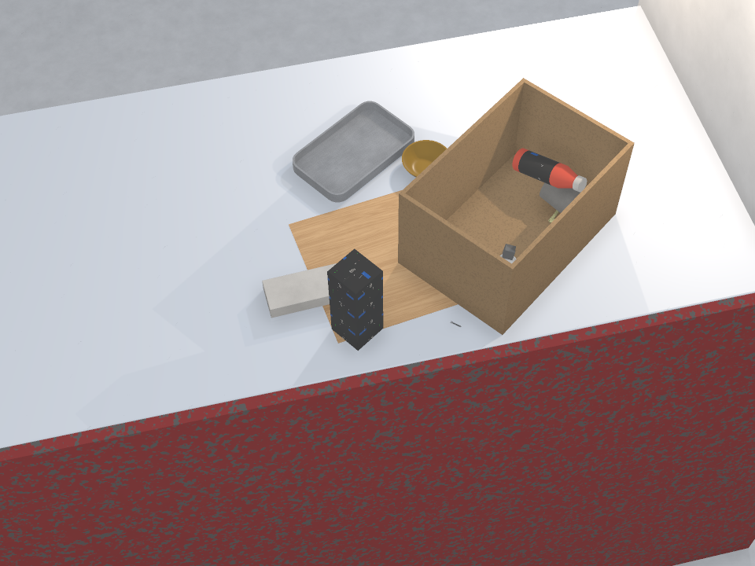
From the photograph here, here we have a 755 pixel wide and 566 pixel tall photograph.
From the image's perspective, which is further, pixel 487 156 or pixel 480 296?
pixel 487 156

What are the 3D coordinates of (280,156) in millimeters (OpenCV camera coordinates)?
(-206, -268, 2454)

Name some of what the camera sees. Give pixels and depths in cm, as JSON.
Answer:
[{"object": "bottle", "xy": [547, 170], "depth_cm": 228.3}]

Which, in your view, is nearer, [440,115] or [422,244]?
[422,244]

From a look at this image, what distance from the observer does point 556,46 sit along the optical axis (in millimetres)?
2629

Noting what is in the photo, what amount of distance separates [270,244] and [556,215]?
1.907 feet

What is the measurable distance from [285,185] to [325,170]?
0.302 ft

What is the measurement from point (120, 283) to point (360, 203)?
50.9 cm

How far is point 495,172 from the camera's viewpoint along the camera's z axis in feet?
7.941

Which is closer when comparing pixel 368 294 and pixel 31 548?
pixel 31 548

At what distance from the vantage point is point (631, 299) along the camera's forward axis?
2.244 m

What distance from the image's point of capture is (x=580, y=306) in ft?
7.336

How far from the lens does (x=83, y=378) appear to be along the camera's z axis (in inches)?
84.91

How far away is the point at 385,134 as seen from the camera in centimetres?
248.3

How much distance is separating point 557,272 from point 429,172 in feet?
1.104

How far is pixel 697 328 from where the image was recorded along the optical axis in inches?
69.23

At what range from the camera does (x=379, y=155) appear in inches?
96.46

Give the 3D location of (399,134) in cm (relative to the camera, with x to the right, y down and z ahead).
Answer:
(4.6, -32.0, 248.3)
